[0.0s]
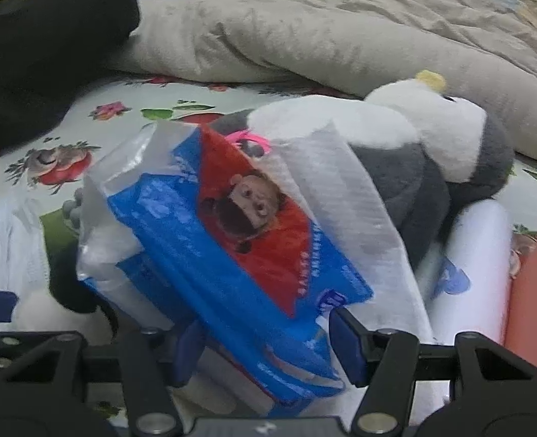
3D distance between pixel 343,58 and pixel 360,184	13 inches
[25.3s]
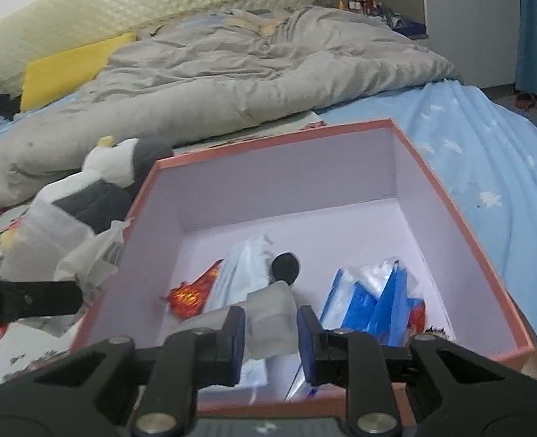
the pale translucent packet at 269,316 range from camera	6 inches
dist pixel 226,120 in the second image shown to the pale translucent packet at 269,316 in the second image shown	25 inches
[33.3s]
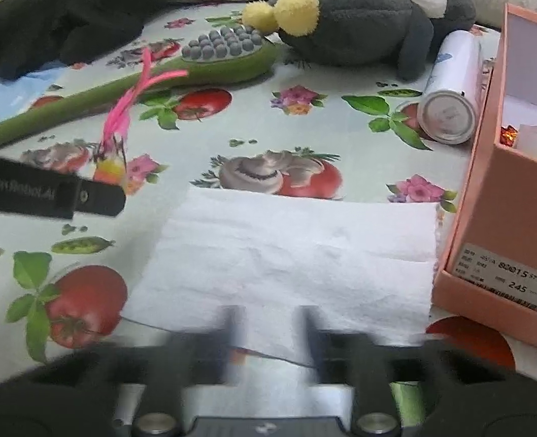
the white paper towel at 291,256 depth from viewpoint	10 inches
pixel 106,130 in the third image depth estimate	9 inches
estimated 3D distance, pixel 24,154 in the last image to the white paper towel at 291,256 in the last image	14 inches
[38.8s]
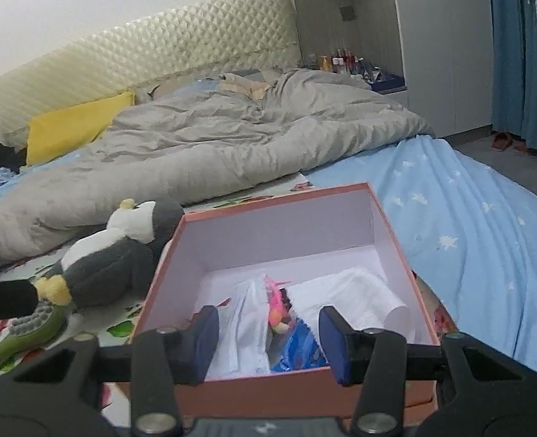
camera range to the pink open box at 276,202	23 inches
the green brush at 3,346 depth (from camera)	21 inches
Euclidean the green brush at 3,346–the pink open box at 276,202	22 inches
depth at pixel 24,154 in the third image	15 inches
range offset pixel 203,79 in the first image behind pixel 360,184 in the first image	13 inches
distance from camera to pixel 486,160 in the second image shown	21 inches
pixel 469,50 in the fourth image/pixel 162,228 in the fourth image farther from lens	pixel 469,50 in the fourth image
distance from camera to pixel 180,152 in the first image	7 inches
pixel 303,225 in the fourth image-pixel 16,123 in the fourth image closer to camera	pixel 303,225 in the fourth image
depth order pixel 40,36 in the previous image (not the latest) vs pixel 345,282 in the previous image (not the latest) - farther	pixel 40,36 in the previous image (not the latest)
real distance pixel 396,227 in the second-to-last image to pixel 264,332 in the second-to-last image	5 inches
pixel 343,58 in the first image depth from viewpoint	18 inches
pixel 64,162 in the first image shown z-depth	15 inches
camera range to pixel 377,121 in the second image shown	17 inches
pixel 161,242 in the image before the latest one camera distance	11 inches
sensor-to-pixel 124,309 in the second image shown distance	13 inches
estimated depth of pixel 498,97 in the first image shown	16 inches
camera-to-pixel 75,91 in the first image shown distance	20 inches
